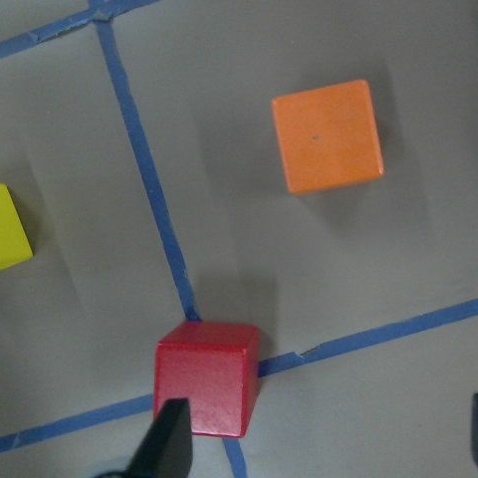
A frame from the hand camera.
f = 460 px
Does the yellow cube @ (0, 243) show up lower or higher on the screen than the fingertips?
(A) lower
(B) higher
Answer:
(B) higher
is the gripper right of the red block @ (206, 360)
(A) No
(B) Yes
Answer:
(B) Yes
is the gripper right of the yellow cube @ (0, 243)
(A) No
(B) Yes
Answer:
(B) Yes
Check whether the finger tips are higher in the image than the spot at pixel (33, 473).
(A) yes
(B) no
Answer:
(A) yes
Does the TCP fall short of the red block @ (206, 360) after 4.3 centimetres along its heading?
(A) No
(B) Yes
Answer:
(B) Yes
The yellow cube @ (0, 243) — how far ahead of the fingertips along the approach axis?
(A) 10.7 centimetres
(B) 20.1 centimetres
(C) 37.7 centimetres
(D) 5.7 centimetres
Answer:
(A) 10.7 centimetres
